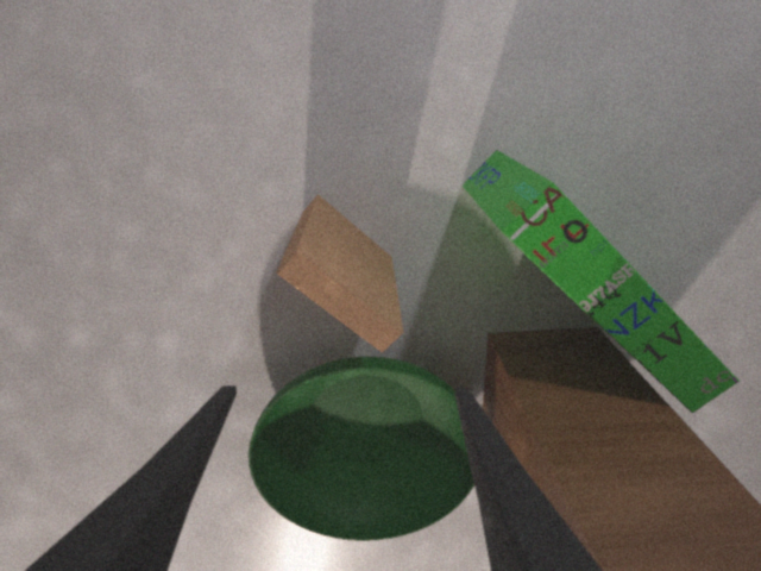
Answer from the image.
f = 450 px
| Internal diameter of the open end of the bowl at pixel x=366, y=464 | 6.6 in |
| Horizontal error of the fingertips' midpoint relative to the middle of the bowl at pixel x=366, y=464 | 6.3 in |
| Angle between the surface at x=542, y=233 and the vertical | 90 degrees |
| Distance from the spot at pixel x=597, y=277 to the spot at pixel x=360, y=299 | 4.5 in |
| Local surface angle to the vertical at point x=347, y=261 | 0 degrees |
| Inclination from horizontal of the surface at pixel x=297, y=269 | 0 degrees |
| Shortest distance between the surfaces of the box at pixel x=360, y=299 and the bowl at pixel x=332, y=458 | 1.9 in |
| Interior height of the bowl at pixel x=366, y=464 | 1.8 in |
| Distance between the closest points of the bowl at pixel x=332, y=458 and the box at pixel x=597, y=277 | 4.0 in |
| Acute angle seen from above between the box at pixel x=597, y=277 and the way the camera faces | 44 degrees |
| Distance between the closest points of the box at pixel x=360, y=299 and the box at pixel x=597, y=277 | 2.6 in |
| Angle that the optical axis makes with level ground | 64 degrees |
